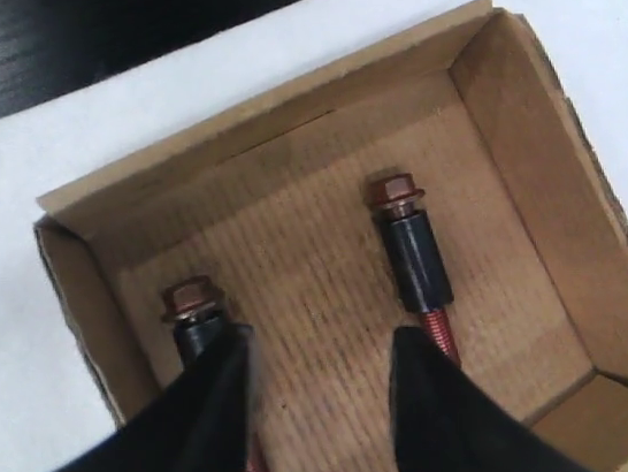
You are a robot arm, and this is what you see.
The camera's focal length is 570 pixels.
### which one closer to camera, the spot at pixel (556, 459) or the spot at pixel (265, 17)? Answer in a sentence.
The spot at pixel (556, 459) is closer to the camera.

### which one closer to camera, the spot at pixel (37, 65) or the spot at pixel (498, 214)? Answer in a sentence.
The spot at pixel (37, 65) is closer to the camera.

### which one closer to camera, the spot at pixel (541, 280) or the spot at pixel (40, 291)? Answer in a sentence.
The spot at pixel (40, 291) is closer to the camera.

